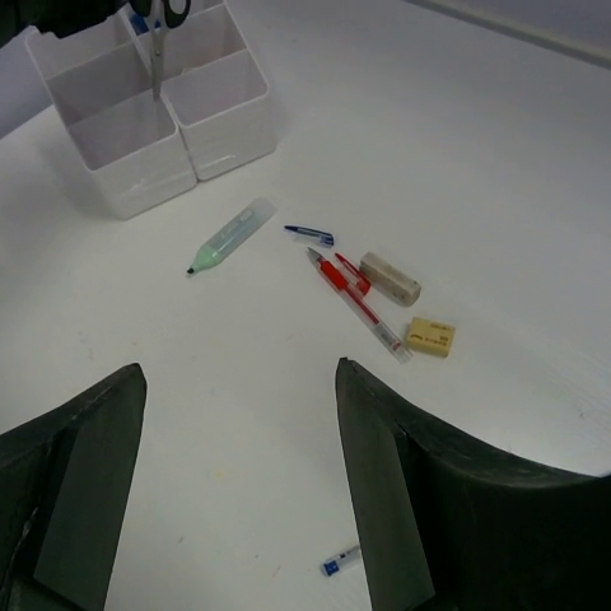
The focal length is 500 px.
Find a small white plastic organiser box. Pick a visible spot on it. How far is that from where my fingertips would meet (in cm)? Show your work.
Where the fingertips would meet: at (239, 374), depth ≈ 14.9 cm
Small white plastic organiser box: at (94, 70), depth ≈ 47.7 cm
Ahead = object depth − fingertip depth = 47.7 − 14.9 = 32.8 cm
Right of the fingertips ≈ -15.0 cm
Down from the fingertips ≈ -24.7 cm
Straight-line distance = √(ahead² + right² + down²) = √(32.8² + (-15.0)² + (-24.7)²) = 43.7 cm
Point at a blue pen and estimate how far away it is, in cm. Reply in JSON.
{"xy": [326, 238], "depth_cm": 45.1}
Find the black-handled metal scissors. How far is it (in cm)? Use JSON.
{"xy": [168, 22], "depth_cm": 40.6}
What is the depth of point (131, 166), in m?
0.463
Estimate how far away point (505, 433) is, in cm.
34.3
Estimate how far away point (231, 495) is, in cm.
35.4
